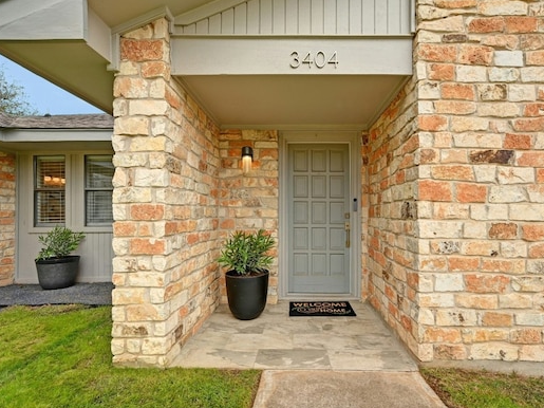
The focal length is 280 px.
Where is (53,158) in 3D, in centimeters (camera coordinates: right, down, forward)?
(-374, -79, 517)

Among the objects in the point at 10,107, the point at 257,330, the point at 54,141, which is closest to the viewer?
the point at 257,330

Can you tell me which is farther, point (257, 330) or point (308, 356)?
point (257, 330)

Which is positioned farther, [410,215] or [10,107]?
[10,107]

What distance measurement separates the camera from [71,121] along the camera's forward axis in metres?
5.05

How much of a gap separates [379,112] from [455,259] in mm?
1778

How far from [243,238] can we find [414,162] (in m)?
2.08

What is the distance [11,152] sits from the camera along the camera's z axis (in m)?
5.07

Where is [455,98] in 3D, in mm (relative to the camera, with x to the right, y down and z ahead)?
(1454, -826, 2162)

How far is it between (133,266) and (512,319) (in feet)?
9.76

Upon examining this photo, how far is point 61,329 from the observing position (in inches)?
122

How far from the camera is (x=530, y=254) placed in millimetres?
2089

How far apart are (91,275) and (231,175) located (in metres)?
3.25

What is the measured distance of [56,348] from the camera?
8.79ft

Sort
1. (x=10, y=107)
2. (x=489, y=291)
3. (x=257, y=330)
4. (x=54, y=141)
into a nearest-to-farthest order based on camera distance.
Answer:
(x=489, y=291), (x=257, y=330), (x=54, y=141), (x=10, y=107)

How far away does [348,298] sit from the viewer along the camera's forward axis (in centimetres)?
372

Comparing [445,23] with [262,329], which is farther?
[262,329]

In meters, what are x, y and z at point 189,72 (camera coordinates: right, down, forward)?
(-0.67, -1.08, 2.40)

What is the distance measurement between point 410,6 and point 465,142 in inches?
46.0

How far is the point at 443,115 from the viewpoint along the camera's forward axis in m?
2.16

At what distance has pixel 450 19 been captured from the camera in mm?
2169

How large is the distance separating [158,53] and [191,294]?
6.94ft

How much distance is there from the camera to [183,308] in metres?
2.59
